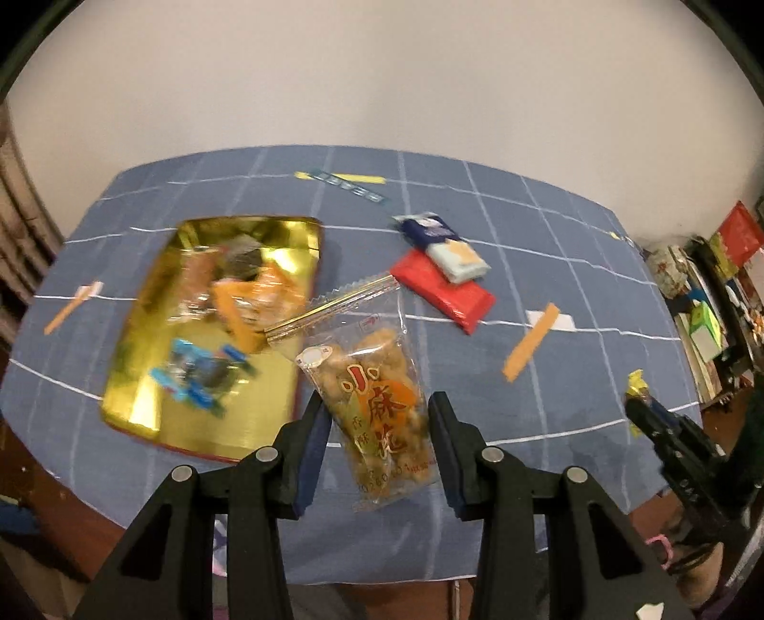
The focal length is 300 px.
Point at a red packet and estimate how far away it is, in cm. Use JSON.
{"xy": [465, 302], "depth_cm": 29.4}
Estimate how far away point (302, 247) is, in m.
0.318
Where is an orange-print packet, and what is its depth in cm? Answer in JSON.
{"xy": [356, 358], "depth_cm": 11.1}
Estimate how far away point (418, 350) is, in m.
0.274
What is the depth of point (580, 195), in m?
0.521
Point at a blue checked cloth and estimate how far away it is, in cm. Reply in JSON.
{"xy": [550, 244], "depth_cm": 39.6}
